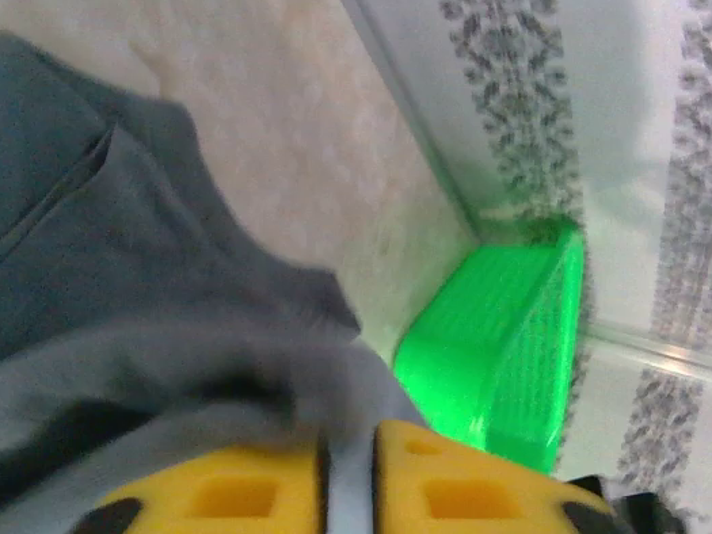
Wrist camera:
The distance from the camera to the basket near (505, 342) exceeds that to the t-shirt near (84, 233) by 20.1cm.
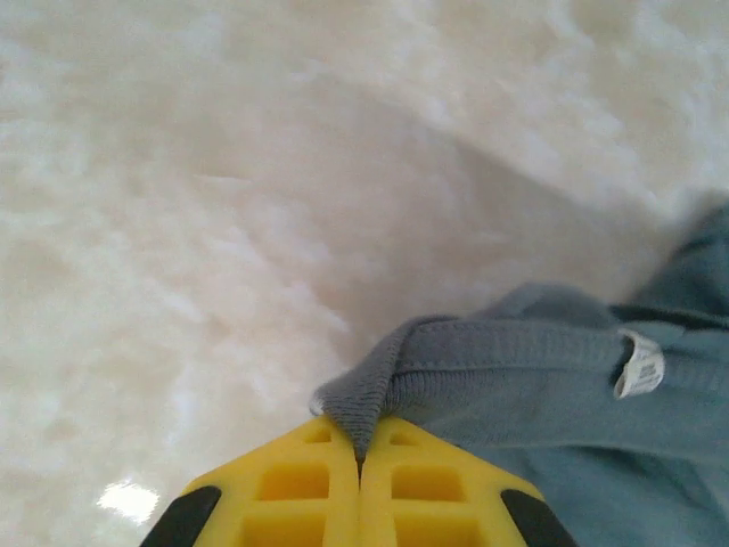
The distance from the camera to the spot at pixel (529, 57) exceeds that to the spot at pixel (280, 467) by 15.4cm.
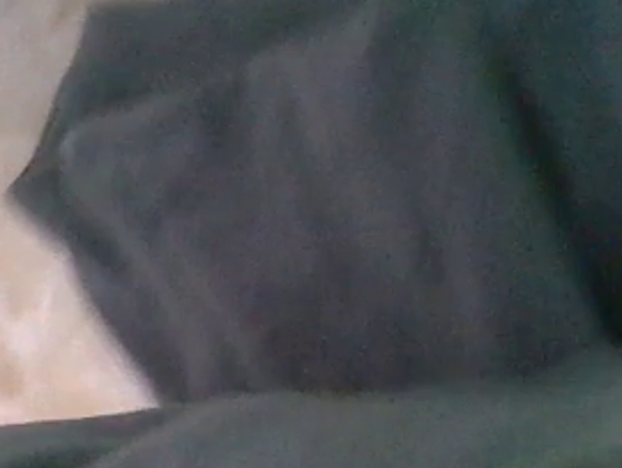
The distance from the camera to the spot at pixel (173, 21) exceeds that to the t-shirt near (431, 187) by 3.9cm.
